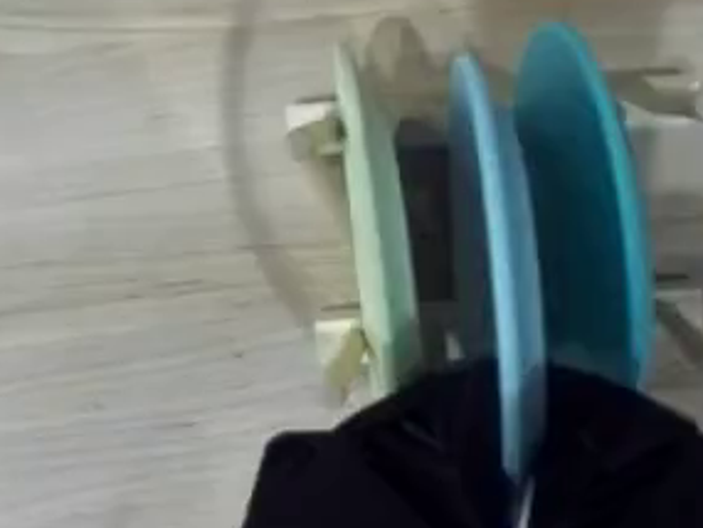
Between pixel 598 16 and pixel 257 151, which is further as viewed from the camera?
pixel 257 151

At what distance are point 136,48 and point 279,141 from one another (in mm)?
51

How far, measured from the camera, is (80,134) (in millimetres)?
307

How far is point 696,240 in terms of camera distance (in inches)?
11.35

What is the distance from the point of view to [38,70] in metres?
0.305

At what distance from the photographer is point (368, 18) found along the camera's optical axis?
28.9 cm

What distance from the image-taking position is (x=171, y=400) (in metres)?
0.321

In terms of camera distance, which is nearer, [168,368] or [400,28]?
[400,28]

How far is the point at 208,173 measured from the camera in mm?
304

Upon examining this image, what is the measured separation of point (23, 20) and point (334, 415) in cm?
15.7

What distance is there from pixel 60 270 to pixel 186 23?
0.090 metres

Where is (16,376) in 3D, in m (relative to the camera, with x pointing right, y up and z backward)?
(-0.111, -0.038, -0.325)

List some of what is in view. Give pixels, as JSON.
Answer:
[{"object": "pale blue plate", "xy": [487, 255]}]

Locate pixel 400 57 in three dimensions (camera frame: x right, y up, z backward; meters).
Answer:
(0.016, 0.065, -0.289)

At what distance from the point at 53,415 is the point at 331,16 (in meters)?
0.164

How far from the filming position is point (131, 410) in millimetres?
323

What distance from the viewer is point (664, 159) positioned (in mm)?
285
